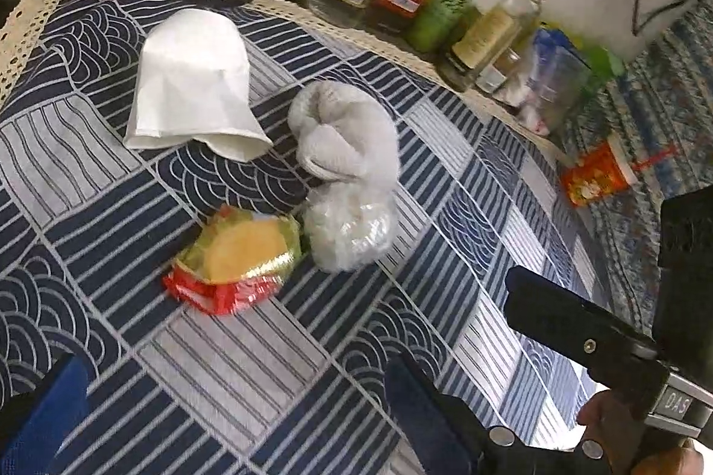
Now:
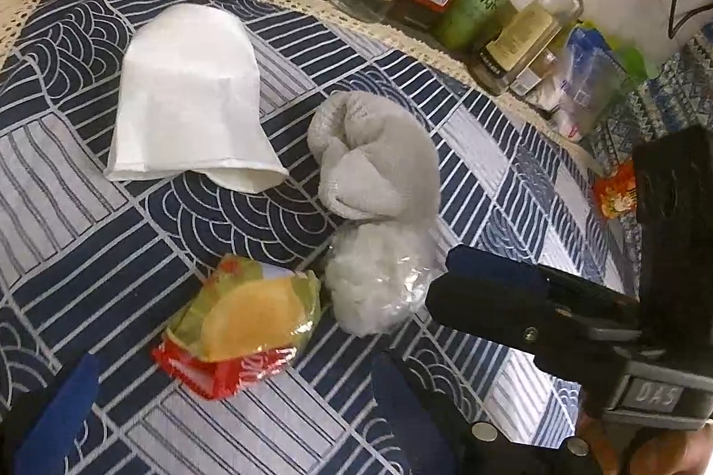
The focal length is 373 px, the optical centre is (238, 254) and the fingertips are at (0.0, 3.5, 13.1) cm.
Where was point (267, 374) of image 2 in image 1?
[257, 298]
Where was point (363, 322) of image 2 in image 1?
[337, 259]
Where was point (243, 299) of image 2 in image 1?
[237, 236]
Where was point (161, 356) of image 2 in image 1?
[170, 283]
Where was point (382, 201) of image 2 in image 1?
[350, 164]
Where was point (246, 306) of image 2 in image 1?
[240, 241]
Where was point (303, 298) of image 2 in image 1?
[286, 237]
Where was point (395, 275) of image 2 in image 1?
[362, 219]
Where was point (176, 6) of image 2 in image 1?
[179, 11]
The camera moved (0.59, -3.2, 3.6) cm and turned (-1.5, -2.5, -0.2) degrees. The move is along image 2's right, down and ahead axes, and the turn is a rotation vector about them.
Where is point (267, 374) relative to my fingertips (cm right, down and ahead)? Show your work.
In image 1: (257, 298)
Lens distortion: small
Corrected for the turn = (257, 298) rotated by (1.5, 2.5, 0.2) degrees = (273, 288)
Disparity in y = 288 - 374 = -86 px
Pixels from centre = 288 - 254 = 34 px
Depth = (focal length * move down - pixels from centre * move ahead) / disparity = (373 * (-3.2) - 34 * 3.6) / (-86) = (-1193.6 - 122.4) / (-86) = -1316 / (-86) = 15.3 cm
Right of the camera: about 1.2 cm
Down from the camera: about 5.1 cm
From the fingertips = (right, down, depth) - fingertips = (1.2, 5.1, 15.3) - (0.0, 3.5, 13.1) = (1.2, 1.6, 2.2) cm
Would the fingertips close on that exact spot? no
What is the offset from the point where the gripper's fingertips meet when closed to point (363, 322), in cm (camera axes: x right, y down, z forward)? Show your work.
In image 1: (337, 259)
Lens distortion: small
Corrected for the turn = (337, 259) rotated by (1.5, 2.5, 0.2) degrees = (355, 250)
Disparity in y = 250 - 322 = -72 px
Pixels from centre = 250 - 254 = -4 px
Depth = (focal length * move down - pixels from centre * move ahead) / disparity = (373 * (-3.2) - (-4) * 3.6) / (-72) = (-1193.6 - (-14.4)) / (-72) = -1179.2 / (-72) = 16.4 cm
Right of the camera: about 5.8 cm
Down from the camera: about 3.2 cm
From the fingertips = (right, down, depth) - fingertips = (5.8, 3.2, 16.4) - (0.0, 3.5, 13.1) = (5.8, -0.3, 3.3) cm
Would the fingertips close on that exact spot? no
